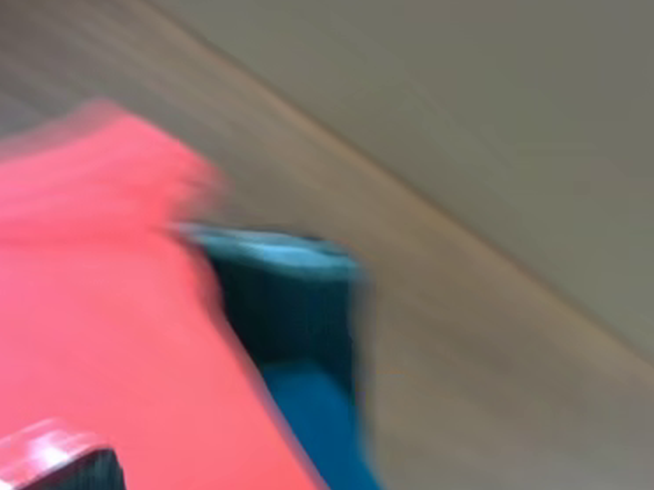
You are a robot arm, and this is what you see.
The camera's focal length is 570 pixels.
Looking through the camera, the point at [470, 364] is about 444 mm away.
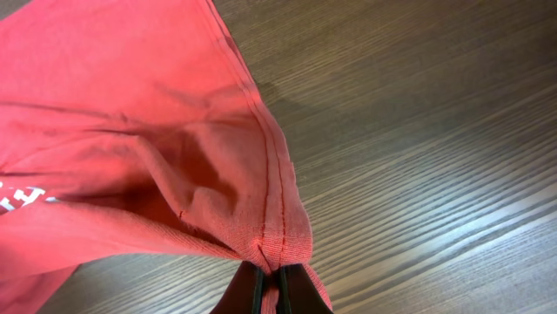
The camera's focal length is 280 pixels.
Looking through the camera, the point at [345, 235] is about 339 mm away.
